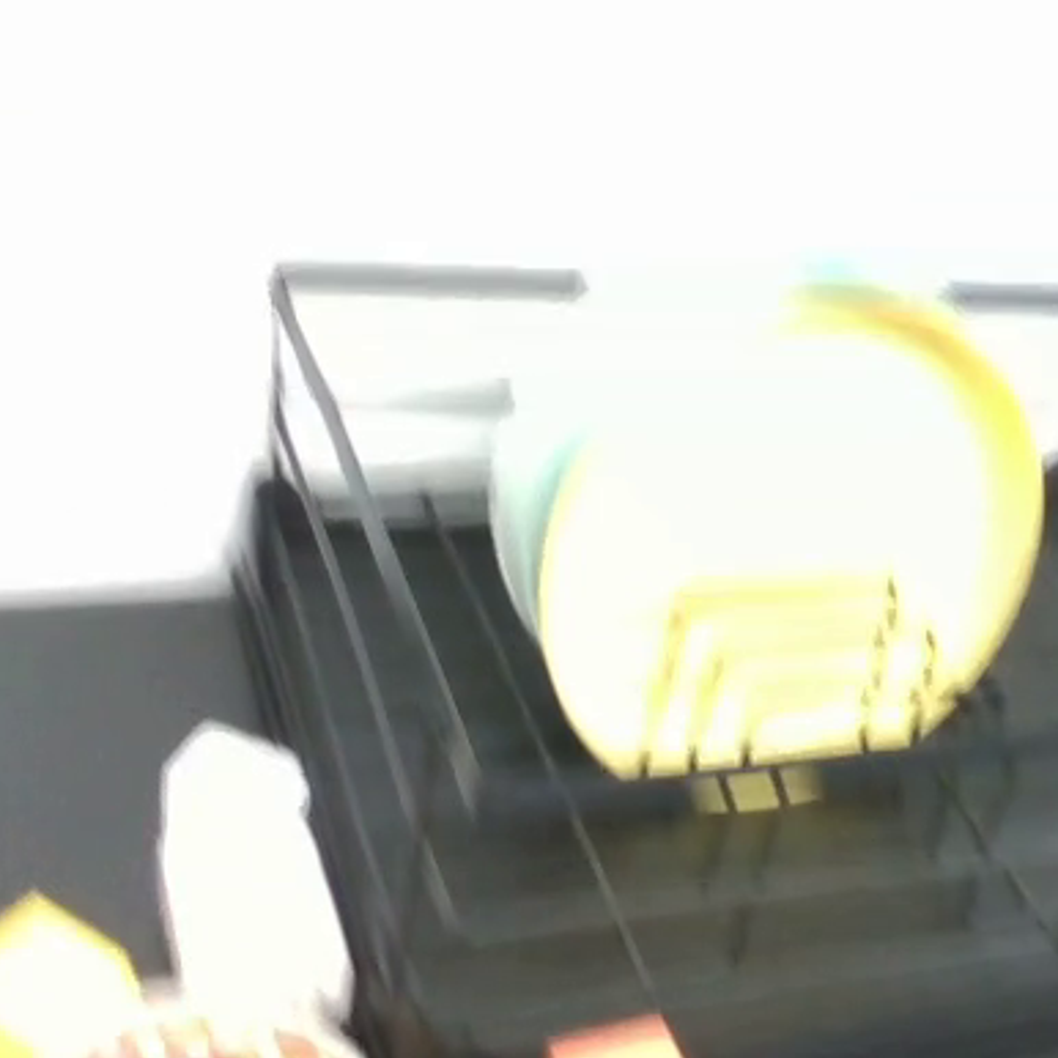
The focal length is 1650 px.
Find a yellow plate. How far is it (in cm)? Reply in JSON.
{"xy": [785, 560], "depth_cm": 62.6}
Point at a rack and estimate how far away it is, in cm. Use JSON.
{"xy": [1023, 881], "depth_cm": 63.1}
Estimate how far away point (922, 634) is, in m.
0.660
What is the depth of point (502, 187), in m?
0.673
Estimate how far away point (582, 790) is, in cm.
45.1
